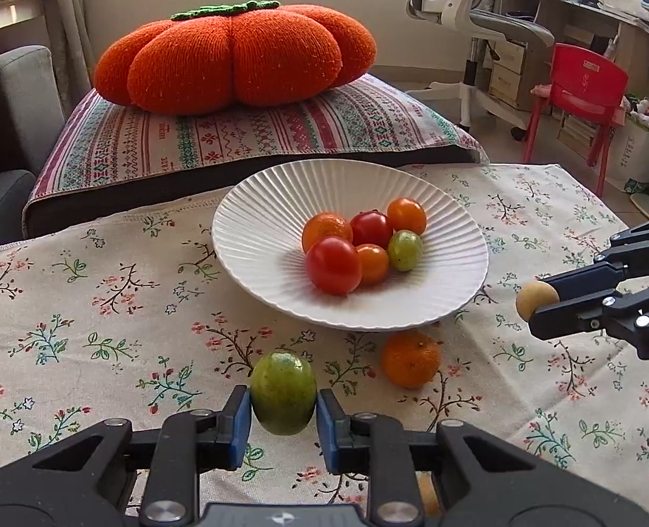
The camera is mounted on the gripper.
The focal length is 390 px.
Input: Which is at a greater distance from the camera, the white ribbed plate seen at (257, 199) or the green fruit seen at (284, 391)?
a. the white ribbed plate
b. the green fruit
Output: a. the white ribbed plate
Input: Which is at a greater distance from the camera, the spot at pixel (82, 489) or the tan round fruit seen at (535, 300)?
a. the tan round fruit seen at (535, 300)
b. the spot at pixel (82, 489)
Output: a. the tan round fruit seen at (535, 300)
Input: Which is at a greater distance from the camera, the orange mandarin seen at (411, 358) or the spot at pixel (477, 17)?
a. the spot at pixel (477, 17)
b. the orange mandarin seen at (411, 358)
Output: a. the spot at pixel (477, 17)
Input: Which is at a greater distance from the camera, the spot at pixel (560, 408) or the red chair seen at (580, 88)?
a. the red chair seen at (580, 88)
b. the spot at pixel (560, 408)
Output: a. the red chair seen at (580, 88)
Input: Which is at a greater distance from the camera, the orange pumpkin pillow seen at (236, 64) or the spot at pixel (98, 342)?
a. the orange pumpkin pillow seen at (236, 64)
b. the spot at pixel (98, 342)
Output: a. the orange pumpkin pillow seen at (236, 64)
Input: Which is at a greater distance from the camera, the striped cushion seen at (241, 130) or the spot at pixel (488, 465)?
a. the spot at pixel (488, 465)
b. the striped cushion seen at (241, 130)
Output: b. the striped cushion seen at (241, 130)
